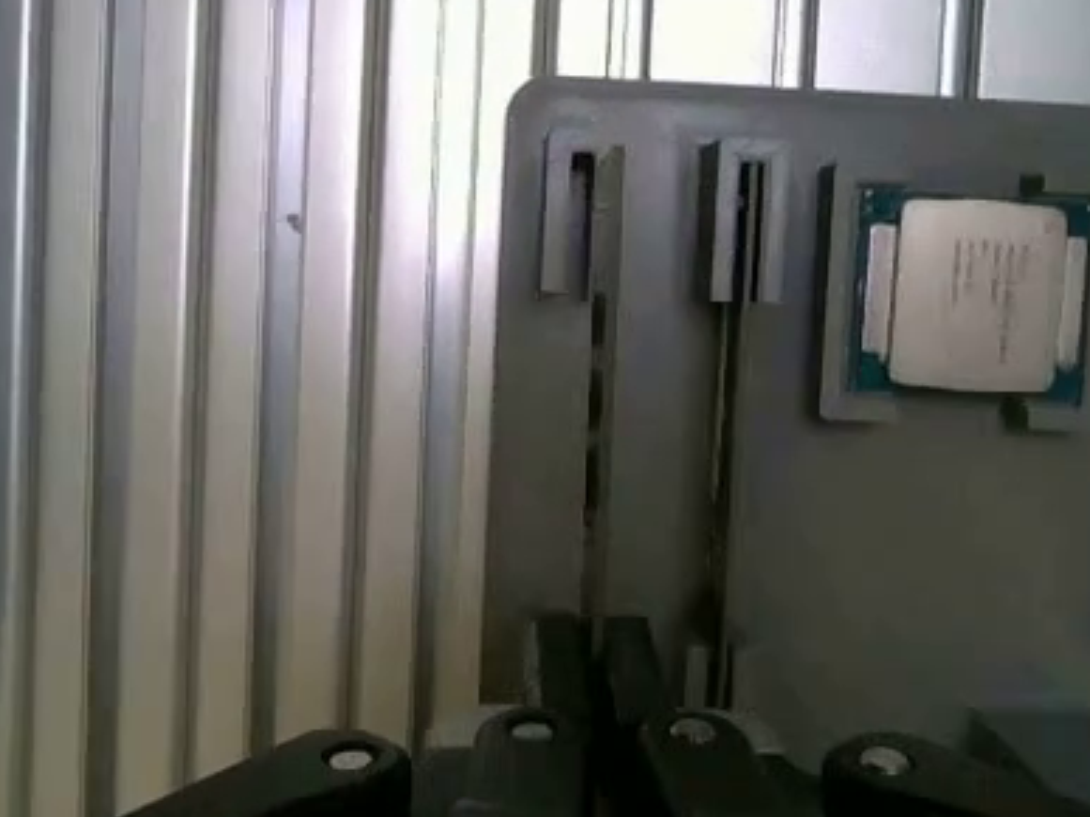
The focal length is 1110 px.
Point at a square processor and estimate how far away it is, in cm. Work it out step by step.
Position in the image: (973, 285)
Opposite edges: (858, 288), (1086, 299)
Size in pixels = √((1086 − 858)² + (299 − 288)²) = 228 px
Real size ≈ 5.1 cm
Distance from the camera = focal length × real size / size in pixels = 1110 × 5.1 / 228 = 24.8 cm
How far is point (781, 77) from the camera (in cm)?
26.6
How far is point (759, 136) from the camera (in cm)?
25.5
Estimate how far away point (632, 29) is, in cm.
26.5
